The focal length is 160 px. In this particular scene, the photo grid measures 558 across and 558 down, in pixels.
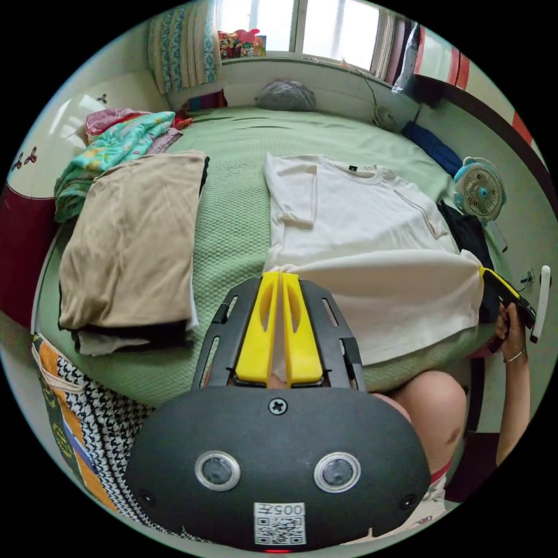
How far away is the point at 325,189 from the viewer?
0.31m

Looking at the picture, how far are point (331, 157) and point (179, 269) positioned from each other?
49.7 cm

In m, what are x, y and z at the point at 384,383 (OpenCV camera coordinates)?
(0.160, 0.157, 0.195)

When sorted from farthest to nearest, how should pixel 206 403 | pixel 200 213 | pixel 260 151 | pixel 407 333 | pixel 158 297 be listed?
pixel 260 151 > pixel 200 213 > pixel 407 333 > pixel 158 297 > pixel 206 403

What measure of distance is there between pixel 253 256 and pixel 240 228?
0.06 m

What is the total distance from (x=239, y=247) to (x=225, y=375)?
0.693ft

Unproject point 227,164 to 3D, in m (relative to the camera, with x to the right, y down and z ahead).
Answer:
(-0.141, -0.306, 0.339)

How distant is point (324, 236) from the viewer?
0.860 feet

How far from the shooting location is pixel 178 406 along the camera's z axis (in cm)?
4.3

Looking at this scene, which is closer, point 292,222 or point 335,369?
point 335,369

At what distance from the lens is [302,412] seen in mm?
45

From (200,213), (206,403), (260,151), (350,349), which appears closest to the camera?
(206,403)

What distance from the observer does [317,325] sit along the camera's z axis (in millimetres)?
83

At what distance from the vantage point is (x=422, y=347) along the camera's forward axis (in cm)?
19.4

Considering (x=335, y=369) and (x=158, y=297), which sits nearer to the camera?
(x=335, y=369)

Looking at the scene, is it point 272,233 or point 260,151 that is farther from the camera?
point 260,151

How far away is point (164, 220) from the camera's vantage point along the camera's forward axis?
181mm

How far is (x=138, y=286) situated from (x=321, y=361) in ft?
0.73

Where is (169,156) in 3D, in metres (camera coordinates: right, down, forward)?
(-0.215, -0.242, 0.206)

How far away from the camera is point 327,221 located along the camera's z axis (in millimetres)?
278

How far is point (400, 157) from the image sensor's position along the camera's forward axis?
1.654 ft

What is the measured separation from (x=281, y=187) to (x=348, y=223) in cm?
15.3

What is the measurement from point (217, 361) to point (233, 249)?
0.669 feet
